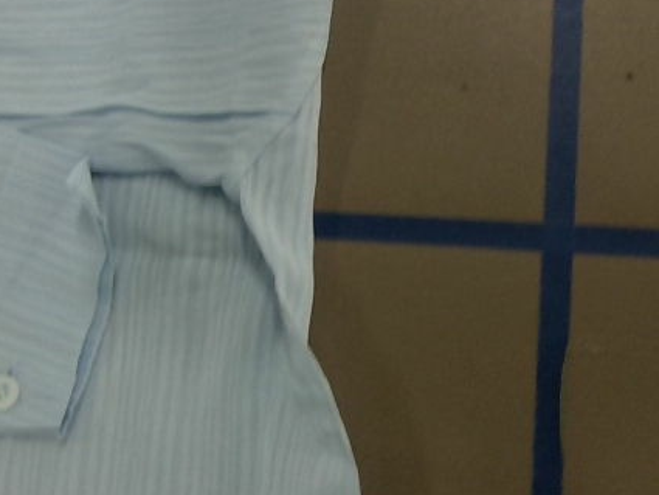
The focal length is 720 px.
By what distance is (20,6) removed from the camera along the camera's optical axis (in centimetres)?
26.9

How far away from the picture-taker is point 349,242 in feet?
0.82

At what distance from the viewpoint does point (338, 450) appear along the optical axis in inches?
9.39

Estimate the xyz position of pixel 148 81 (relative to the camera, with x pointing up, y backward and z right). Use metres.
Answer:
(0.060, -0.259, -0.066)

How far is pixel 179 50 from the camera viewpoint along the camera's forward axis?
259 mm

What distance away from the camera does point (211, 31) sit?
258mm

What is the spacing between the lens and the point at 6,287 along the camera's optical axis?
26.1cm

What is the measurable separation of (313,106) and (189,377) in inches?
4.13

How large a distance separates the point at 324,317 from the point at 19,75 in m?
0.15

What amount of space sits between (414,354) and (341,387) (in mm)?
27

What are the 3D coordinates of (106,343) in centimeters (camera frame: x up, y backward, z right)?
(-3.4, -25.7, -8.0)

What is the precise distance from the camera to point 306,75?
246 millimetres

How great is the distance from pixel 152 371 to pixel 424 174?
118 mm

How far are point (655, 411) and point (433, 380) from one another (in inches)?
2.79

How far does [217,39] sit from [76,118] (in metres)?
0.06

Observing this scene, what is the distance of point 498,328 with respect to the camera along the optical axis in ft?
0.79

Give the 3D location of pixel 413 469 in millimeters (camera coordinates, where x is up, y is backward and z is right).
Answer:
(-74, -242, 28)

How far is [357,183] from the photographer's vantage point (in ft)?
0.82
